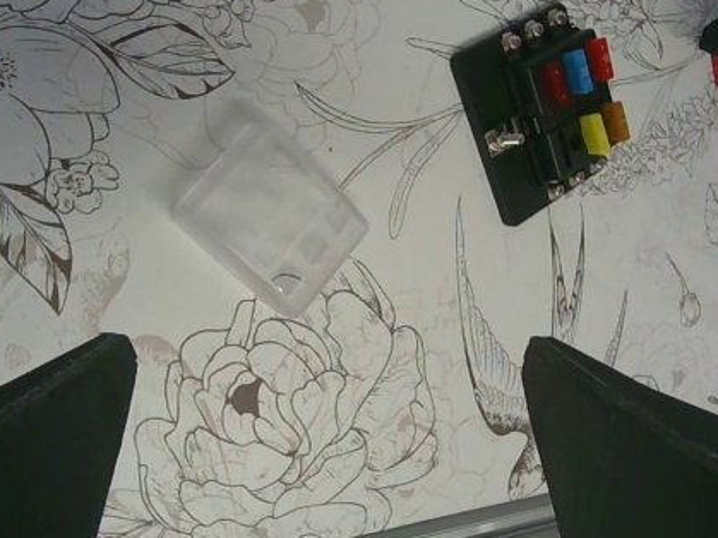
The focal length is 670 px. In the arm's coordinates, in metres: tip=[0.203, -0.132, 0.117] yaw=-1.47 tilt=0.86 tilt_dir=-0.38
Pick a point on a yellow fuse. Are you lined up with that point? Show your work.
Yellow fuse: at (595, 136)
Going straight down, the gripper lands at: (173, 279)
Error right in the image ≈ 0.188 m
Error up in the image ≈ 0.055 m
Image right, in the arm's axes = (cos(yaw), sin(yaw)) = (cos(-1.47), sin(-1.47)) = (0.101, -0.995)
Image up, in the arm's axes = (-sin(yaw), cos(yaw)) = (0.995, 0.101)
Move = error right × image right + error up × image up = 0.188 × (0.101, -0.995) + 0.055 × (0.995, 0.101) = (0.074, -0.182) m
Goal = tip + move = (0.203, -0.132) + (0.074, -0.182) = (0.277, -0.314) m
Length of the move = √(0.074² + (-0.182)²) = 0.196 m
Lined up (within 0.02 m)? 0.196 ≥ 0.02, so no
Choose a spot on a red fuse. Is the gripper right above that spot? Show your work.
Red fuse: at (598, 52)
Going straight down, the gripper lands at: (173, 279)
Error right in the image ≈ 0.185 m
Error up in the image ≈ 0.093 m
Image right, in the arm's axes = (cos(yaw), sin(yaw)) = (cos(-1.47), sin(-1.47)) = (0.101, -0.995)
Image up, in the arm's axes = (-sin(yaw), cos(yaw)) = (0.995, 0.101)
Move = error right × image right + error up × image up = 0.185 × (0.101, -0.995) + 0.093 × (0.995, 0.101) = (0.111, -0.175) m
Goal = tip + move = (0.203, -0.132) + (0.111, -0.175) = (0.314, -0.307) m
Length of the move = √(0.111² + (-0.175)²) = 0.207 m
Lined up (within 0.02 m)? 0.207 ≥ 0.02, so no
